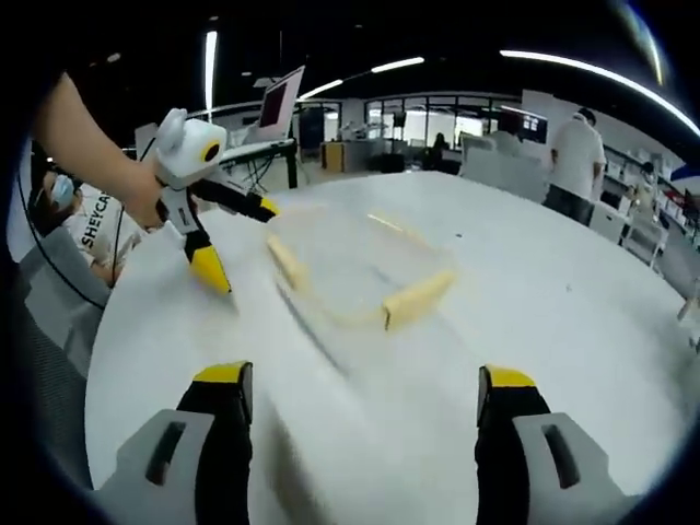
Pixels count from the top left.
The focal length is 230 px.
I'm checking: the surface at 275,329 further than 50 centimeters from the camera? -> No.
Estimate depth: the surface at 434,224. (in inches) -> ~16.1 inches.
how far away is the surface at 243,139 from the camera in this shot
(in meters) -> ~4.301 meters.
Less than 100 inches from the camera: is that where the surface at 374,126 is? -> No.
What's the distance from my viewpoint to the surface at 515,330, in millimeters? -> ~188 millimeters.
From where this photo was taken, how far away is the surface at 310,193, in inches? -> ~23.9 inches.
